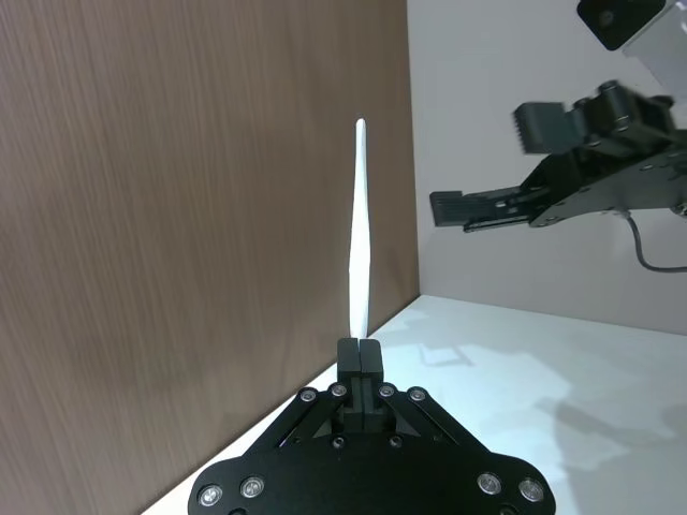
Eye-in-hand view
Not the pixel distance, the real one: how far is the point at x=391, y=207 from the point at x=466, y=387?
333 mm

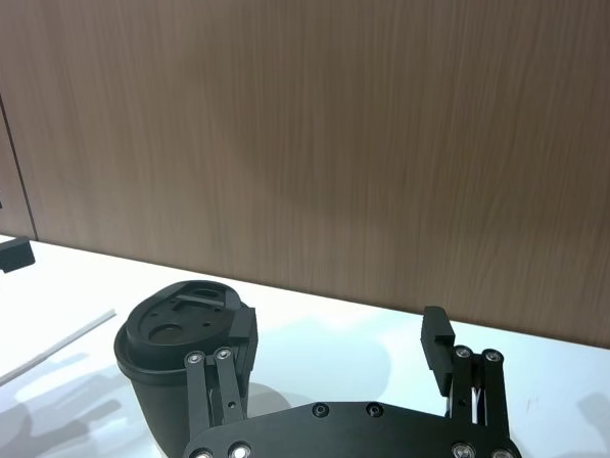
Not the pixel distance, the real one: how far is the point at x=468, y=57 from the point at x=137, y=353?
339 mm

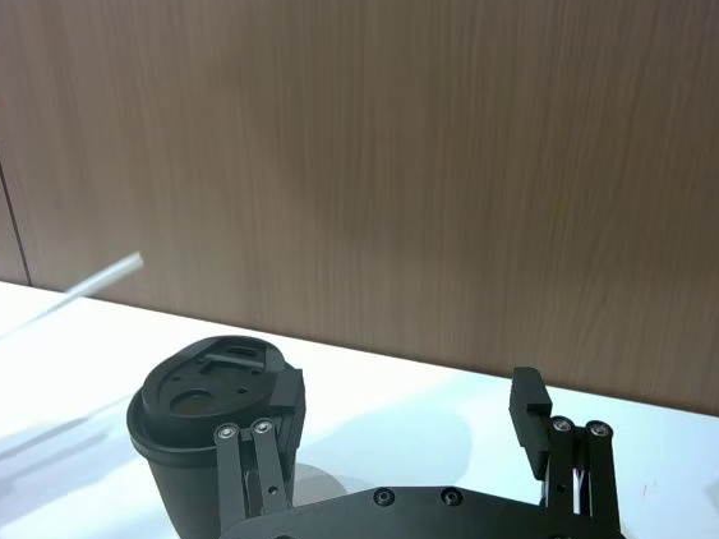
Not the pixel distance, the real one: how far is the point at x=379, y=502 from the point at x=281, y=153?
373 mm

